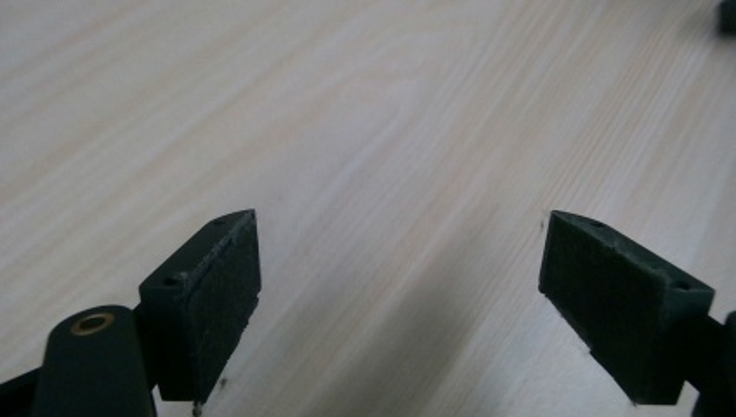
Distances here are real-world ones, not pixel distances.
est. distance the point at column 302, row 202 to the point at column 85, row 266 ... 0.079 m.
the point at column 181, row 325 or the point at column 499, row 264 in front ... The point at column 181, row 325.
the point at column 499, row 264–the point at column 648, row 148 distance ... 0.089 m.
